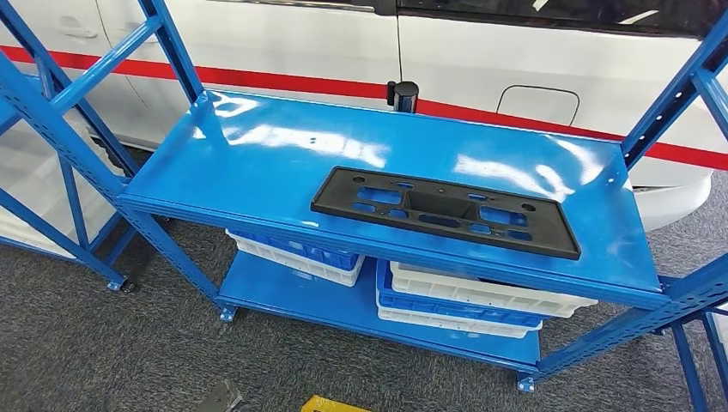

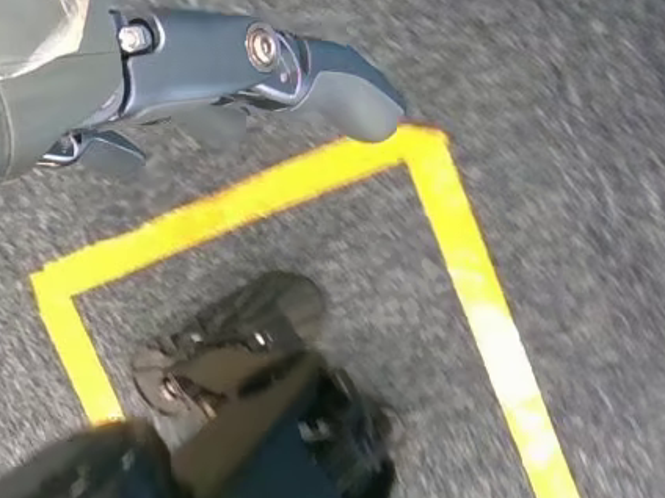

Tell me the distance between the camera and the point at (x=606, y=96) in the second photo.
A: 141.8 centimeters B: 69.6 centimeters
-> B
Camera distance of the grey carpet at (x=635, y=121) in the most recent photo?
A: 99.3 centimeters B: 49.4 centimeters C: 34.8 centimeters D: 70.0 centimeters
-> D
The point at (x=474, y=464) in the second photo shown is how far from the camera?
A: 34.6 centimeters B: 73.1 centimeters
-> B
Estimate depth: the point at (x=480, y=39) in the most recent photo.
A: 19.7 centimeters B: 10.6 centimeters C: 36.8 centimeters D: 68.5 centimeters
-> D
